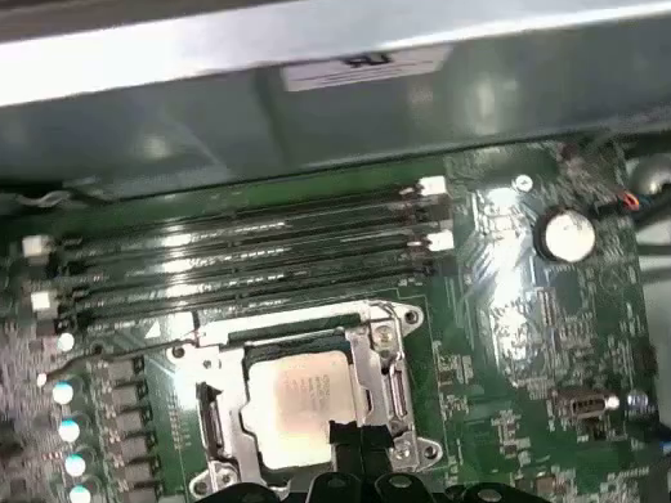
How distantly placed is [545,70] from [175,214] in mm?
146

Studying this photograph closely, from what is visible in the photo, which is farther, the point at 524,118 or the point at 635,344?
the point at 635,344

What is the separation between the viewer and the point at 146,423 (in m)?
0.20

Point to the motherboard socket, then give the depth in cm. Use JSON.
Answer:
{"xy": [209, 368], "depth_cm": 20.2}

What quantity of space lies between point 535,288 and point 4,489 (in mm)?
233

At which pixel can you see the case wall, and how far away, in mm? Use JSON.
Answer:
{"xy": [304, 104], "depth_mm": 114}

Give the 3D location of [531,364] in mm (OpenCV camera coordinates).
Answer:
(81, 47, 211)

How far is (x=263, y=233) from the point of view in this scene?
205mm

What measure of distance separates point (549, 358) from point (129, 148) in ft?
0.58

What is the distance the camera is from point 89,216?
203 mm

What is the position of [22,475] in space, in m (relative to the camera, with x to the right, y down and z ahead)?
(-0.129, 0.092, 0.206)

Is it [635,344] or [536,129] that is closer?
[536,129]

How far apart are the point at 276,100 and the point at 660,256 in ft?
0.66

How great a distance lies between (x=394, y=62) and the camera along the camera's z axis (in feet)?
0.31

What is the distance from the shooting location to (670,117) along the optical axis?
20.4 cm

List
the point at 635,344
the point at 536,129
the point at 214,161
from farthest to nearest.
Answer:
the point at 635,344, the point at 536,129, the point at 214,161

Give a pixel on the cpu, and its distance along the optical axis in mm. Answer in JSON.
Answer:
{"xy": [299, 407], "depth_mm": 200}

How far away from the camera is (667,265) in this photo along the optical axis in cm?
22.8

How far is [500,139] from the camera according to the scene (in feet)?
0.66

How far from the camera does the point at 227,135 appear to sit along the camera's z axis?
131mm
